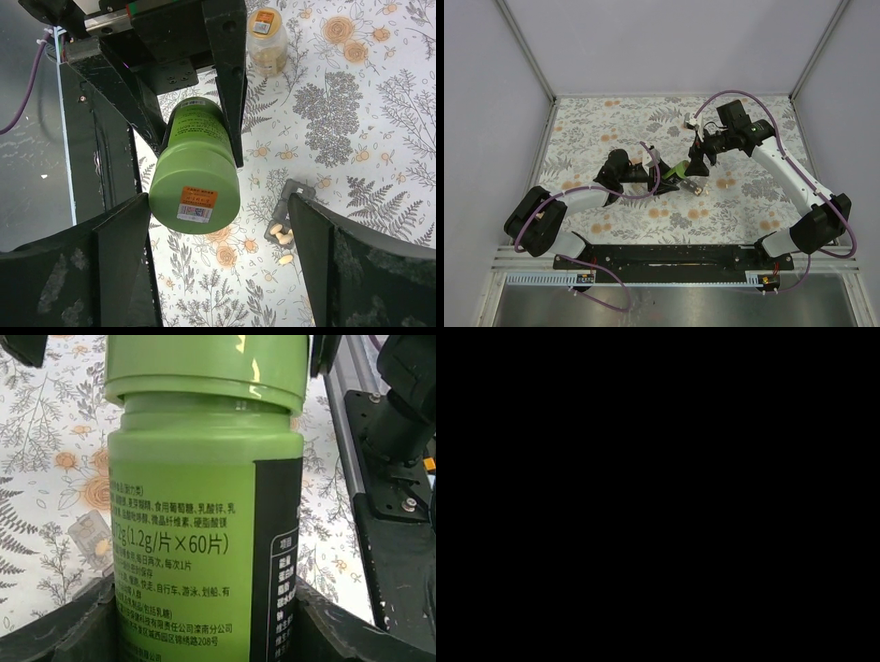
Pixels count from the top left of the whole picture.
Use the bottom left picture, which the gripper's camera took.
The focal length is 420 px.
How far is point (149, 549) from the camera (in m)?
0.093
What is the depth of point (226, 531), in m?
0.089
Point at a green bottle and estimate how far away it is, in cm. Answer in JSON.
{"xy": [198, 478], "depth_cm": 8.6}
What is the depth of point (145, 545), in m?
0.093
